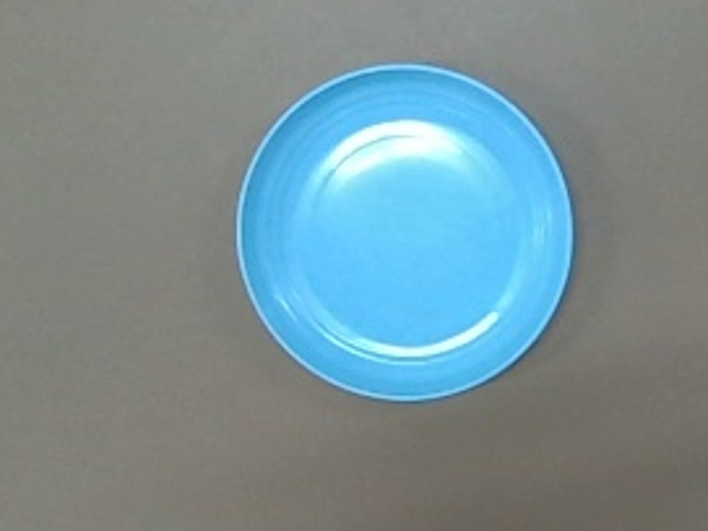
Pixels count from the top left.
How far away from the viewer does the blue plate seen at column 404, row 232 sit (cm)?
Answer:
61.2 cm
How far away from the viewer does point column 579, row 344 sit (cm)?
Answer:
61.2 cm
How far away from the viewer does point column 584, row 37 sit (cm)?
Answer:
59.1 cm
How far away from the viewer does point column 3, row 529 sit (cm)?
Answer:
67.3 cm
How far away from the viewer does point column 373, row 58 sit (cm)?
Answer:
60.8 cm
How far away from the viewer does point column 55, row 282 sit (cm)?
Answer:
64.9 cm
Say whether point column 61, row 326 is located less than 140 cm from the camera that shot this. Answer yes or no.
Answer:
yes
